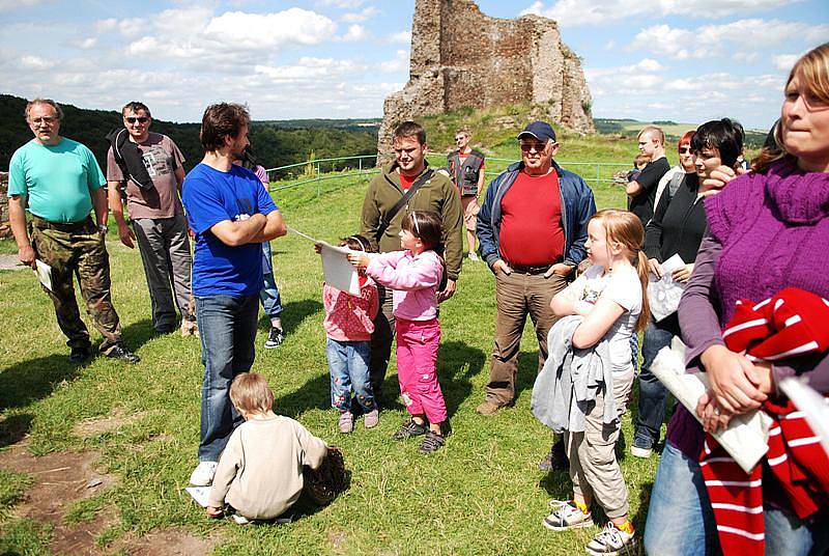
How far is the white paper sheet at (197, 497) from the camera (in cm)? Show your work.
Edges: (185, 489), (210, 489)
Physical size ≈ 15.5 cm
Apparent size = 210 - 185 = 25 px
Focal length ≈ 580 px
Distance from the camera = focal length × physical size / apparent size = 580 × 15.5 / 25 = 359.6 cm
